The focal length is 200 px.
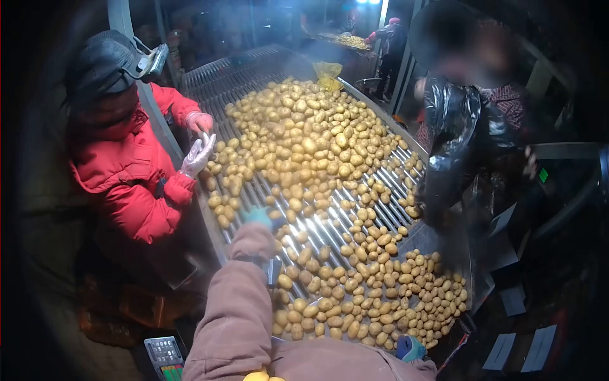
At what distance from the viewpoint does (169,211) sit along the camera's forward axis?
1.481 ft

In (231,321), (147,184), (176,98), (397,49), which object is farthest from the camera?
(397,49)

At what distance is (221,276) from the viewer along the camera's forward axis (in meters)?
0.322

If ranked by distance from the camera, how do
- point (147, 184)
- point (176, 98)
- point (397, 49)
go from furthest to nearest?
point (397, 49), point (176, 98), point (147, 184)

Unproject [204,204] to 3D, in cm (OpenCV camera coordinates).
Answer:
(-39.5, 3.2, 61.2)

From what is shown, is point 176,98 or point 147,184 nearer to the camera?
point 147,184

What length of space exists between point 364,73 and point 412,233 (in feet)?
6.761

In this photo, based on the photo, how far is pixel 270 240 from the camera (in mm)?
480

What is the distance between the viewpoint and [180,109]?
512 millimetres

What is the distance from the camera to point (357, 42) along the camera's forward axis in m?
1.958

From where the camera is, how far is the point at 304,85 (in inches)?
32.77

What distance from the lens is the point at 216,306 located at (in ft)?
0.775

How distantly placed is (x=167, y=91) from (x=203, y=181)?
0.405 m

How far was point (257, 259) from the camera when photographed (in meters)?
0.417

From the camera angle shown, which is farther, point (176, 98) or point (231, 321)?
point (176, 98)

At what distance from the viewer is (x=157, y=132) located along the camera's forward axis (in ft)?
1.449

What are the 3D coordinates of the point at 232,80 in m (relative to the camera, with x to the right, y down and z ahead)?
(-0.581, -0.799, 1.097)

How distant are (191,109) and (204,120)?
10.3 centimetres

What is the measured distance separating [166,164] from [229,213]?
27.5 cm

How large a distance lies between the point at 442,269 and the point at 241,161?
90.8 centimetres

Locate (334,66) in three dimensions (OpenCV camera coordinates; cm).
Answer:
(11.9, -82.2, 104.1)

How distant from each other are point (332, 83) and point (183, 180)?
0.927 meters
